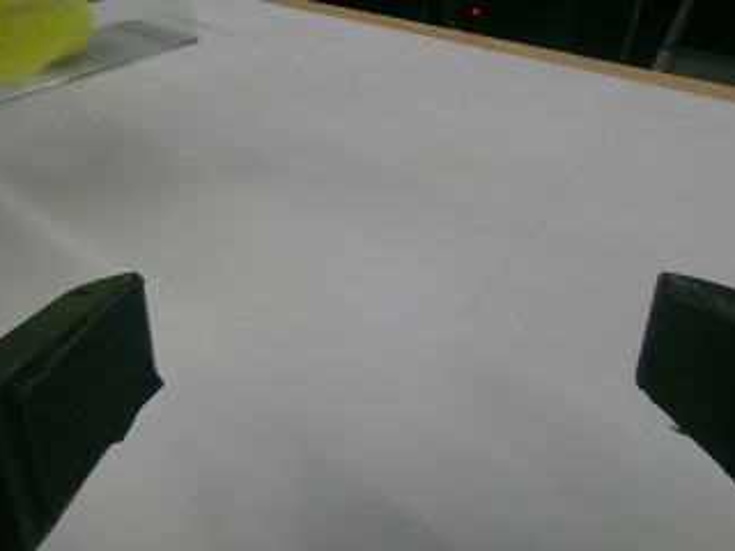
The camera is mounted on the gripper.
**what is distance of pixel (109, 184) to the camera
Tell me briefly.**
Roughly 0.242 m.

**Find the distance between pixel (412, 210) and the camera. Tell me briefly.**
Roughly 0.234 m.

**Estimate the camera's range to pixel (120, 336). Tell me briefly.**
Depth: 0.076 m.

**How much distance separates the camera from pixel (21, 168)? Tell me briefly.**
That's 0.252 m.

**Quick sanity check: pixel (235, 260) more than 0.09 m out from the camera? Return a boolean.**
true

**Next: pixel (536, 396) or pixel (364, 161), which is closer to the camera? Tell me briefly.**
Pixel (536, 396) is nearer.

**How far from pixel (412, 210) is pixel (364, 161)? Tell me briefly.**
It comes to 0.049 m.

